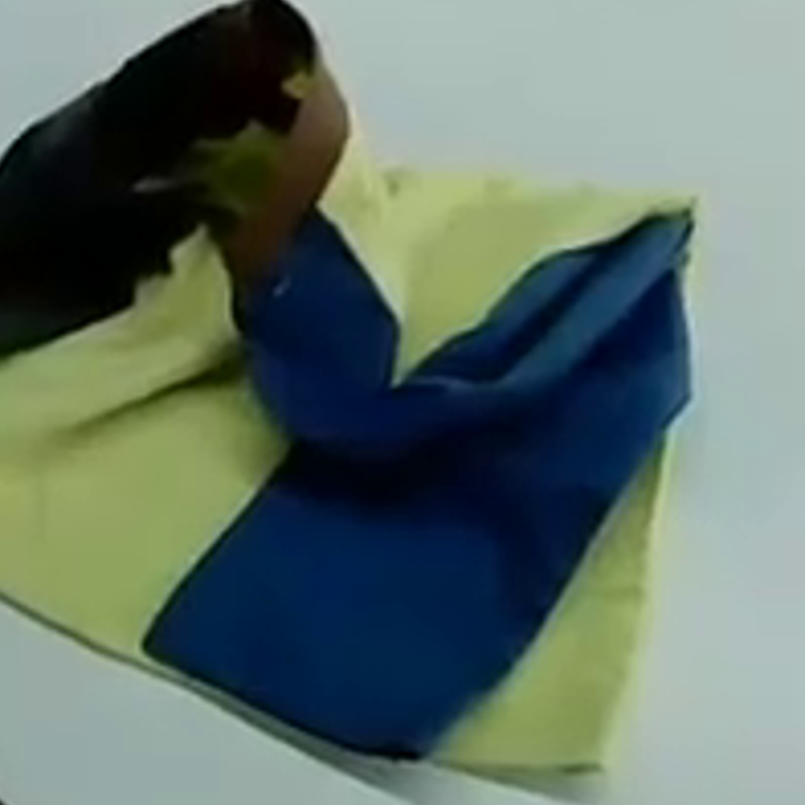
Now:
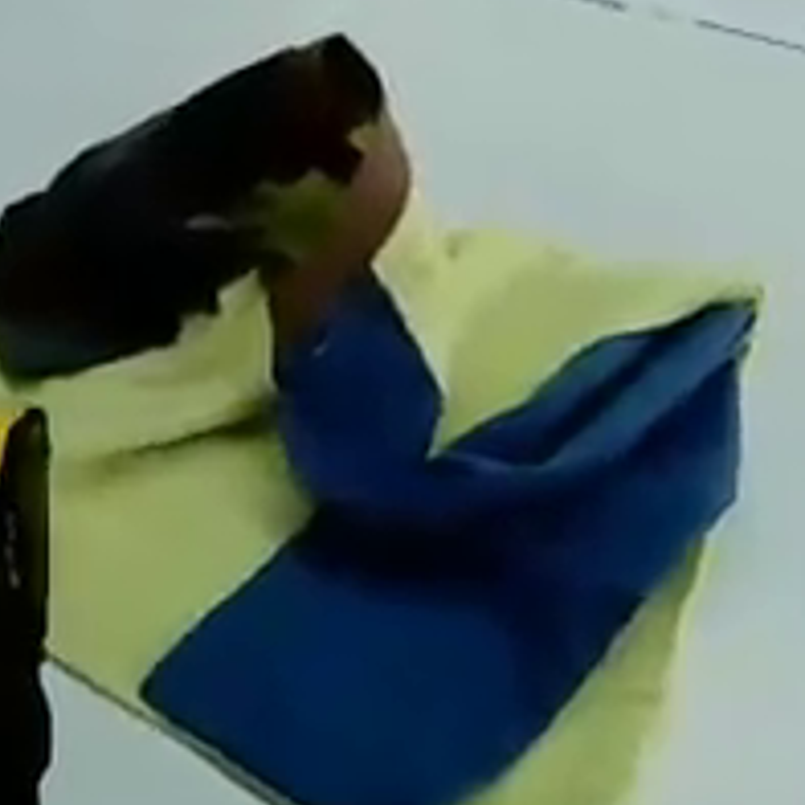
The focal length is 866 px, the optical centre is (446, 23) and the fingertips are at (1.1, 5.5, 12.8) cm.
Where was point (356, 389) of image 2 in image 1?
[316, 326]
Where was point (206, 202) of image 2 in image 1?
[150, 165]
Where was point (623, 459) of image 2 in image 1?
[577, 370]
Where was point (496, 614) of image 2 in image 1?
[476, 526]
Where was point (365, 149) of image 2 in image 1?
[302, 96]
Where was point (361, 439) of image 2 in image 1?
[327, 374]
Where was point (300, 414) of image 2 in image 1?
[267, 356]
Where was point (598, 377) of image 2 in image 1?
[546, 295]
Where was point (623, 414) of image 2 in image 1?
[573, 328]
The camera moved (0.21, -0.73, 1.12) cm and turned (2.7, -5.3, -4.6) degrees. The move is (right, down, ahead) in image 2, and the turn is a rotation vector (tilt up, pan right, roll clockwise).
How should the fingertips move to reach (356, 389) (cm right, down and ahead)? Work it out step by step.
In image 1: (316, 326)
Lens distortion: too large to triangulate
Depth ~ 24.5 cm
Right of the camera ~ -2.7 cm
Down from the camera ~ 11.1 cm
From the fingertips = (right, down, depth) - fingertips = (-2.7, 11.1, 24.5) - (1.1, 5.5, 12.8) = (-3.8, 5.6, 11.7) cm
If I closed now, would that point be between the fingertips? no
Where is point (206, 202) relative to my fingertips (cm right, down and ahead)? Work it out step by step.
In image 1: (150, 165)
Lens distortion: too large to triangulate
Depth ~ 33.8 cm
Right of the camera ~ -9.8 cm
Down from the camera ~ 7.3 cm
From the fingertips = (right, down, depth) - fingertips = (-9.8, 7.3, 33.8) - (1.1, 5.5, 12.8) = (-10.9, 1.8, 21.0) cm
If I closed now, would that point be between the fingertips? no
